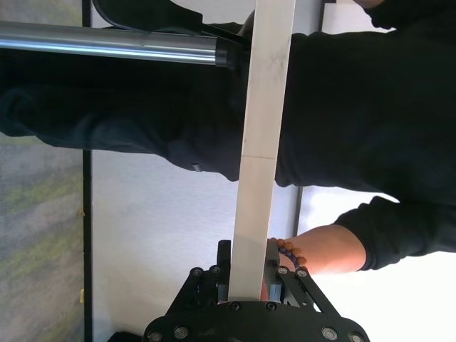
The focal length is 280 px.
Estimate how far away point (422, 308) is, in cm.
119.4
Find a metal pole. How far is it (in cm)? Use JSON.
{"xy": [35, 37], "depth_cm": 30.6}
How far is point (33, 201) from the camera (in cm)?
104.8
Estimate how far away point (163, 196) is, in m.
1.30
